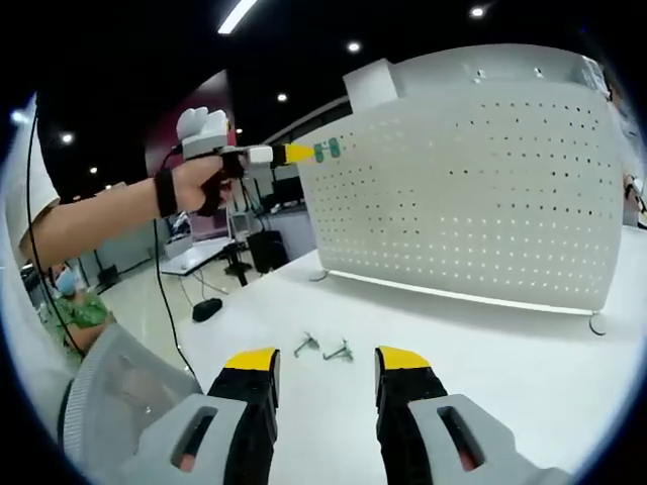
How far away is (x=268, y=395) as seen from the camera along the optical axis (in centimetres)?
6.5

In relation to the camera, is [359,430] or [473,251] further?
[473,251]

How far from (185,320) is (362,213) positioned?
1.776 ft

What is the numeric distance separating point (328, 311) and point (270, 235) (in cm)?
238.2

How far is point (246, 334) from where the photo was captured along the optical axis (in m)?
0.39

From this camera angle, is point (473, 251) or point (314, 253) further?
point (314, 253)

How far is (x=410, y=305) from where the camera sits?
372 mm

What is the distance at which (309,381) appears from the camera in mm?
258

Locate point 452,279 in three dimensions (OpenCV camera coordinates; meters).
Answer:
(0.233, 0.056, 0.346)

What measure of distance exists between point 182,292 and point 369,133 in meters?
3.49

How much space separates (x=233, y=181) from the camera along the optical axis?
0.28 meters

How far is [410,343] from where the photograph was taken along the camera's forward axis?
11.20 inches

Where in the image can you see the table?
(505,354)

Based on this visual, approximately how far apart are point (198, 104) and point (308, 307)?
794 millimetres

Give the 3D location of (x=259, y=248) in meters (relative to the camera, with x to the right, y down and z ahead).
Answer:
(-0.883, -0.018, 2.693)

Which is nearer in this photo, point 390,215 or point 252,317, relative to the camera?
point 390,215

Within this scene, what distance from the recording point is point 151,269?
3.95 meters

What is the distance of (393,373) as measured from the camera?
0.248 ft
